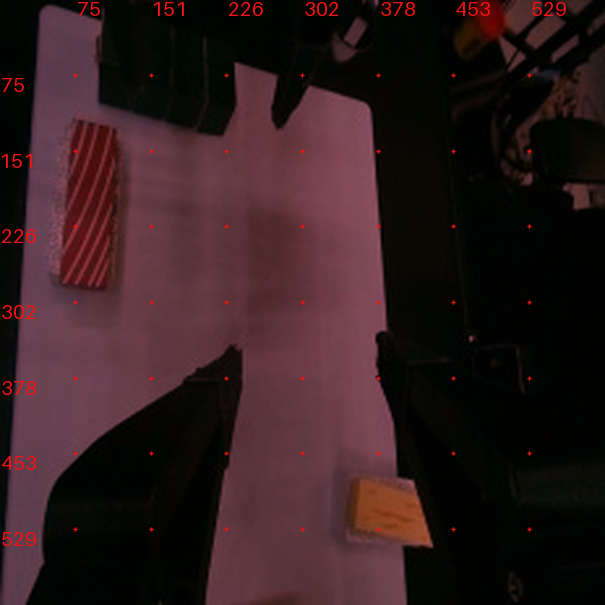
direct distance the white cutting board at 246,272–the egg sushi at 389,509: 17.9 cm
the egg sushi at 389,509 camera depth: 31.8 cm
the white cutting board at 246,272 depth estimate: 33.2 cm
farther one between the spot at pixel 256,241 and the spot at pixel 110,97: the spot at pixel 256,241
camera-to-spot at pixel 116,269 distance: 28.5 cm
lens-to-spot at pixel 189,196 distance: 31.8 cm
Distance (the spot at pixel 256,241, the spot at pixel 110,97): 13.4 cm
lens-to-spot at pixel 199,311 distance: 30.9 cm
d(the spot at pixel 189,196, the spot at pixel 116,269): 7.0 cm
